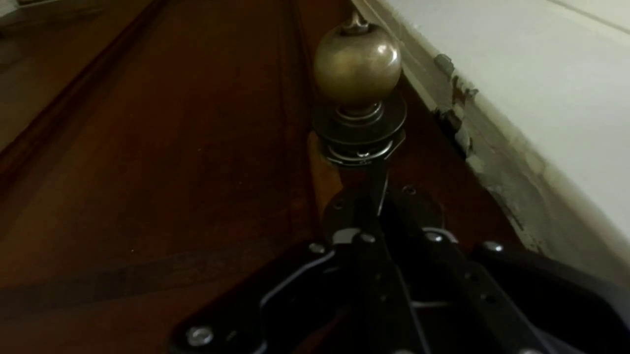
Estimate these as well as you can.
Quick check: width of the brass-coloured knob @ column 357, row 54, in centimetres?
About 5.1 centimetres.
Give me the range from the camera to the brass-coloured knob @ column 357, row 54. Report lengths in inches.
About 8.0 inches from the camera.
